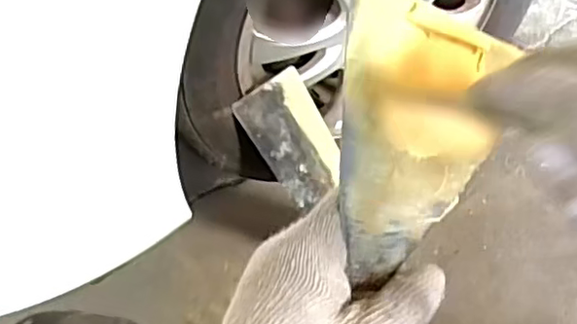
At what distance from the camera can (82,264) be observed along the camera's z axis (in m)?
0.78

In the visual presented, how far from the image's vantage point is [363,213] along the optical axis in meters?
0.27

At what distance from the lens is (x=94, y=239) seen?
770 millimetres

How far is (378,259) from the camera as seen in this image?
0.921 feet

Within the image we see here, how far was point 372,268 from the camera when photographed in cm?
28.0

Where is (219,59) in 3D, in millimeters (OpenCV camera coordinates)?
(-66, -104, 701)

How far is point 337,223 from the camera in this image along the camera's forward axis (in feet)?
0.86

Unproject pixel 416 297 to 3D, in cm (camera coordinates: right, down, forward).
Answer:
(5.6, 5.9, 26.7)

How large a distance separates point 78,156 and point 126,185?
0.06 meters

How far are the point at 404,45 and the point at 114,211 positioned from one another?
578 mm

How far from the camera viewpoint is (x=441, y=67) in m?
0.26

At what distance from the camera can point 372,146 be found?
0.26m

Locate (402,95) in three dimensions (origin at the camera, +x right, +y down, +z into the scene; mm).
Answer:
(47, -26, 254)

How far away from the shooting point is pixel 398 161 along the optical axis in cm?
26.6
